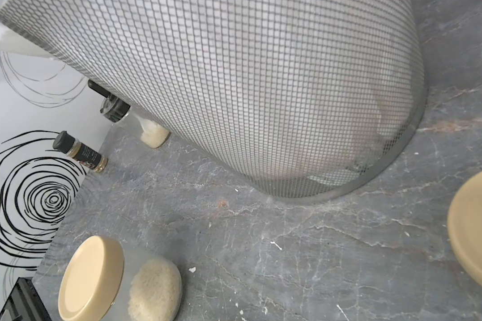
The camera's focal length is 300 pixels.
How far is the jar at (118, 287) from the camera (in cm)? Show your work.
Actual span ≈ 12.8 cm
Endpoints: (64, 274), (179, 303)
Span in the image = √((179 − 64)² + (303 − 274)²) = 119 px
Distance from the camera = focal length × actual span ÷ span in the image = 300 × 12.8 ÷ 119 = 32.3 cm
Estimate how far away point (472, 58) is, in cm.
25.7
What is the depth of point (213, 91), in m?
0.181
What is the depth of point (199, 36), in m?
0.150
